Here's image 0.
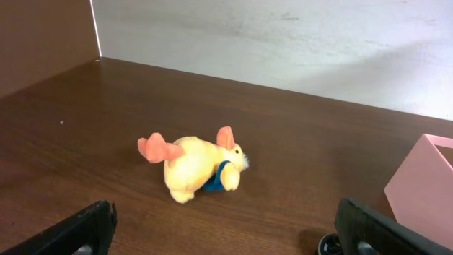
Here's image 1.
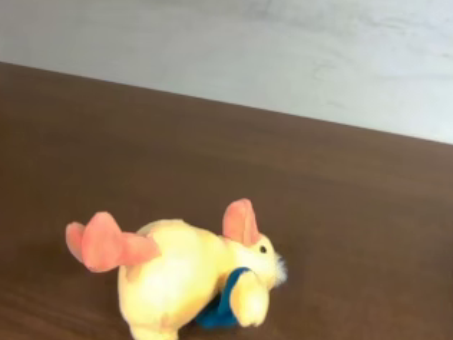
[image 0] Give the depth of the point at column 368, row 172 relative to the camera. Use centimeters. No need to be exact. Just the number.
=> 37
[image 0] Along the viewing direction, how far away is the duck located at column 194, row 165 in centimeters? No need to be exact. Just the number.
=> 26
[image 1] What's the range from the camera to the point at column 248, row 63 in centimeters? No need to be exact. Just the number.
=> 62
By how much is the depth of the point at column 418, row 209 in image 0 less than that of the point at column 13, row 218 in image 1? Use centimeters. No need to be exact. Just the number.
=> 13
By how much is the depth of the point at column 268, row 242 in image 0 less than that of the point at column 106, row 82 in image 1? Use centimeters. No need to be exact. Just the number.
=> 44
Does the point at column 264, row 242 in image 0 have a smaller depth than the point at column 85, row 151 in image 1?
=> yes
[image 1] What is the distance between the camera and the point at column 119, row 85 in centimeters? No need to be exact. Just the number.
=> 68
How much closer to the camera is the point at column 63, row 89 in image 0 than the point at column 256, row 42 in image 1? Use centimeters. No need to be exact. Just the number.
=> 10
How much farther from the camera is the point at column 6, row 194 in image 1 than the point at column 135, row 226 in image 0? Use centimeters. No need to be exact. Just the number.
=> 17
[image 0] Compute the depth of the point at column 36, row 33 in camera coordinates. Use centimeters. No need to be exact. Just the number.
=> 51
